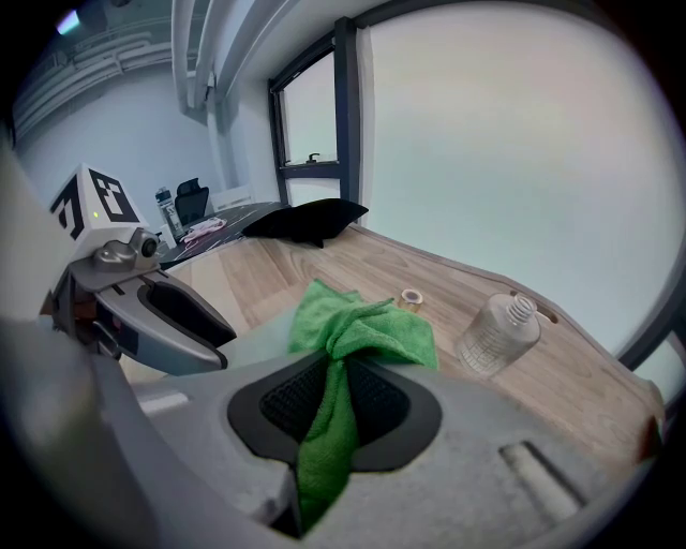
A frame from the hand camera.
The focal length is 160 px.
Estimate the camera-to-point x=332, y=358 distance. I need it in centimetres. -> About 10.2 cm.
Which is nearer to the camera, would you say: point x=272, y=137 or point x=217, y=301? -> Point x=217, y=301.
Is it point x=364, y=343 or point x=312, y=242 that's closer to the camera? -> Point x=364, y=343.
